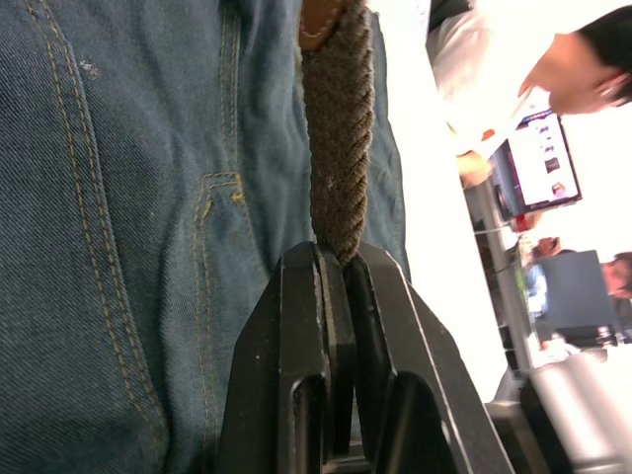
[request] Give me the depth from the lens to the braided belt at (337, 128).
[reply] ~7.8 cm
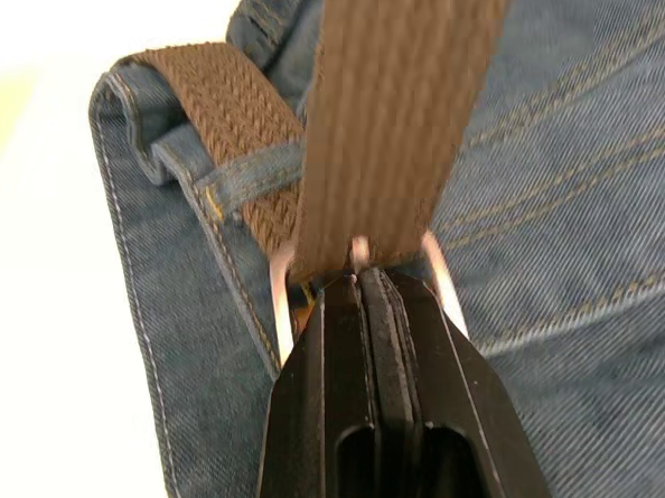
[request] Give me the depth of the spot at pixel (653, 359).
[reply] ~9.1 cm
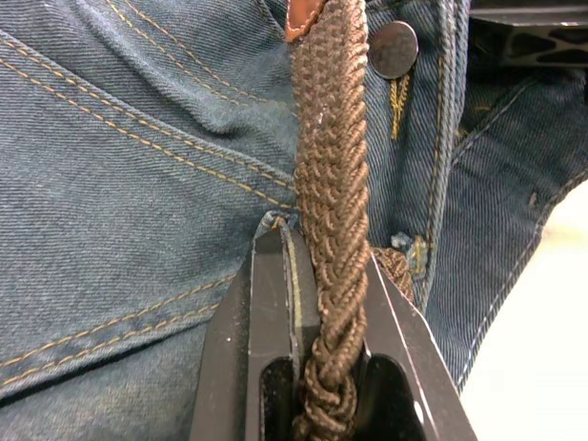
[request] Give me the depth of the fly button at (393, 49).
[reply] ~10.1 cm
